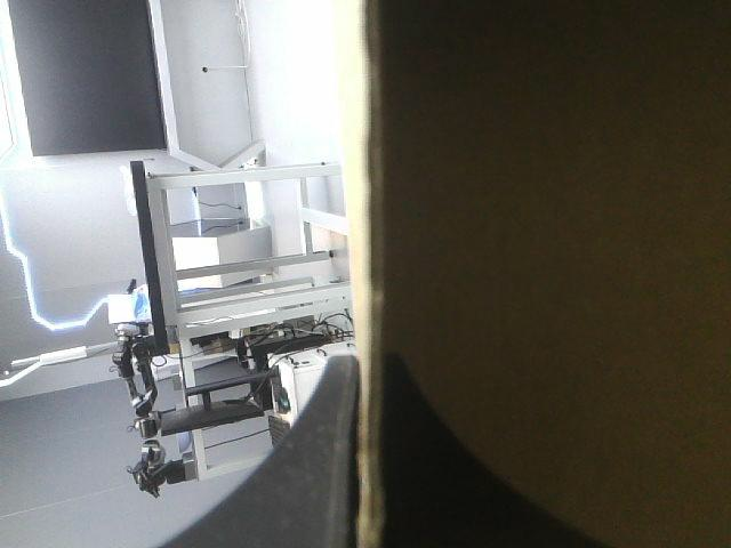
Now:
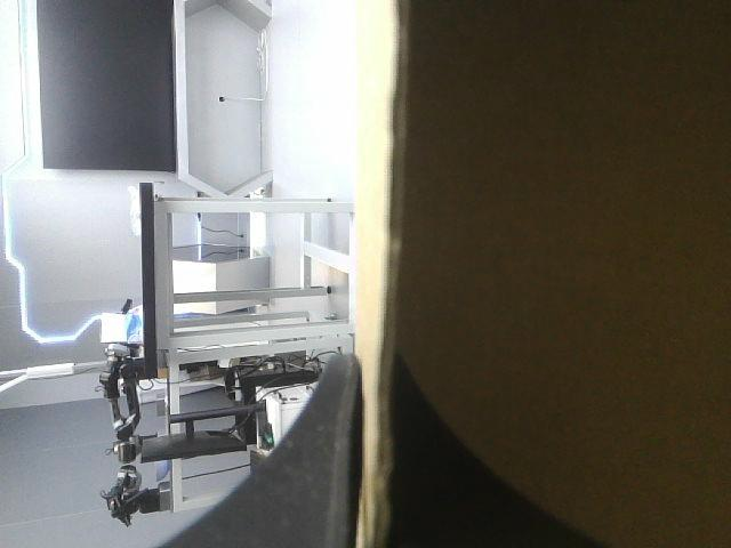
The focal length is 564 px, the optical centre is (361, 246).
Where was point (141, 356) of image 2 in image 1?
[151, 334]
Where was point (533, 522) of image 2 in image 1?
on the gripper
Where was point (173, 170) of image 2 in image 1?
[163, 147]
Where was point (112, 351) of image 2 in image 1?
[122, 331]
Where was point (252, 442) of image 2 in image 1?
[269, 407]
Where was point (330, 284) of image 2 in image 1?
[332, 248]
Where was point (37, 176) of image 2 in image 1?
[27, 164]
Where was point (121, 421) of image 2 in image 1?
[139, 399]
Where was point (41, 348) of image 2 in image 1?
[52, 335]
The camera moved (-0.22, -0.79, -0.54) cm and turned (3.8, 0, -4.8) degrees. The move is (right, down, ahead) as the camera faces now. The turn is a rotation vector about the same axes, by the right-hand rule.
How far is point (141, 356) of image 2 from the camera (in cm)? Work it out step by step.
Same point in image 1: (151, 334)
Lens distortion: small
Without the rotation = (151, 334) rotated by (-3.8, 0, 4.8) degrees = (140, 355)
Disparity in x = 140 - 141 = -1 px, too small to triangulate
Estimated depth ~ 226.5 cm
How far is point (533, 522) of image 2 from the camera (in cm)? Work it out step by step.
Same point in image 1: it moves with the camera, so can't triangulate
Estimated depth ~ 6.2 cm
